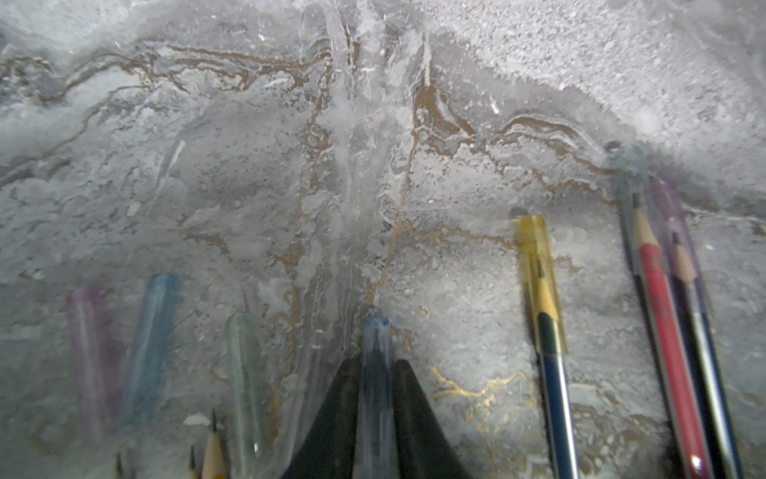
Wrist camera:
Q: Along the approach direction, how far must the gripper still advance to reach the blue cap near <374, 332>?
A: 0.8 cm
